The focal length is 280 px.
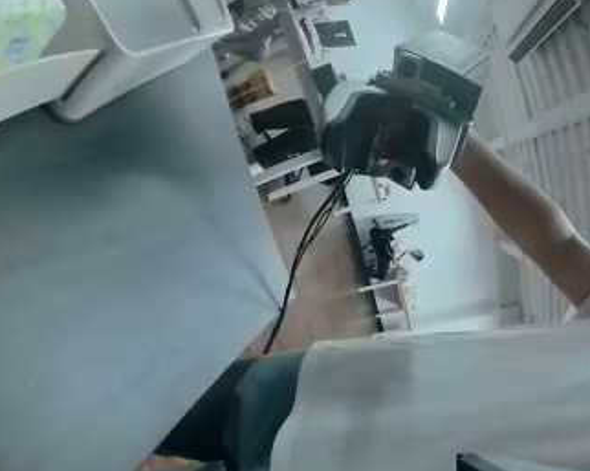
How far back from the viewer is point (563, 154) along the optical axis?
205.2 cm

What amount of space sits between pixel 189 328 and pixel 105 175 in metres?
0.157

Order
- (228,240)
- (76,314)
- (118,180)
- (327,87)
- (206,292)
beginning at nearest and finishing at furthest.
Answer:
(76,314) → (118,180) → (206,292) → (228,240) → (327,87)

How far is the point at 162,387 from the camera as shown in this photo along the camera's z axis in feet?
0.651

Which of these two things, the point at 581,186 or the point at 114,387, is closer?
the point at 114,387

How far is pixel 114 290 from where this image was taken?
0.653 feet

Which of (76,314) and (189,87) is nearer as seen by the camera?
(76,314)

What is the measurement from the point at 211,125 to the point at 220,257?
21.0cm

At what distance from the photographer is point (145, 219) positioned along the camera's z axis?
0.833 feet

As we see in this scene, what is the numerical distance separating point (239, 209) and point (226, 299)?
0.150 metres

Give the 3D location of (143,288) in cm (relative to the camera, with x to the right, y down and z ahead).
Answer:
(-13.0, 4.0, 22.5)

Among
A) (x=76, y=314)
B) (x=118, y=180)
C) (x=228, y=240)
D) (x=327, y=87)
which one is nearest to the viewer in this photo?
(x=76, y=314)

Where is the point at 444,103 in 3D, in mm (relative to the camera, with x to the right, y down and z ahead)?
(124, -122, 223)

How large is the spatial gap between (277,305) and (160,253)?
22.6 cm

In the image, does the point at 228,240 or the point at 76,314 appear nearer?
the point at 76,314

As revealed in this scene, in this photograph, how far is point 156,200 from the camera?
0.900 ft

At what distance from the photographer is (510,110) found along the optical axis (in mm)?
2868

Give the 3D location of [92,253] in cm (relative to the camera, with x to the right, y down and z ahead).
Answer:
(-15.3, 0.6, 19.3)

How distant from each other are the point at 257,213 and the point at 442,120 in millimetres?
322

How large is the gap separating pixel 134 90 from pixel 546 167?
358.9 centimetres

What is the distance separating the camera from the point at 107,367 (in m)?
0.167

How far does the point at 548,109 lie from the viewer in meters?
2.138

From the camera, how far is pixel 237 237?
0.394 meters
